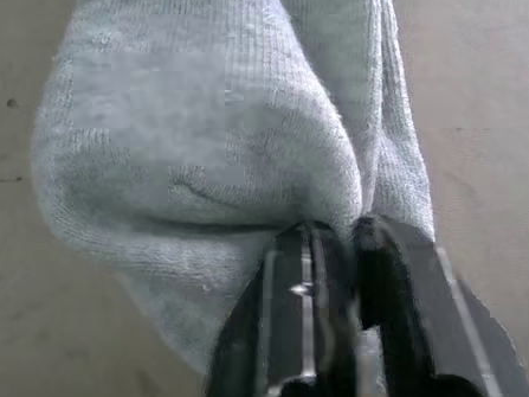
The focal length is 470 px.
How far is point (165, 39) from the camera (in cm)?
9.4
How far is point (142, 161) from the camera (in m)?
0.09
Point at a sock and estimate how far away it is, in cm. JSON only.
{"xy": [225, 102], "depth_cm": 9.0}
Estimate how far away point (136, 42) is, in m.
0.09
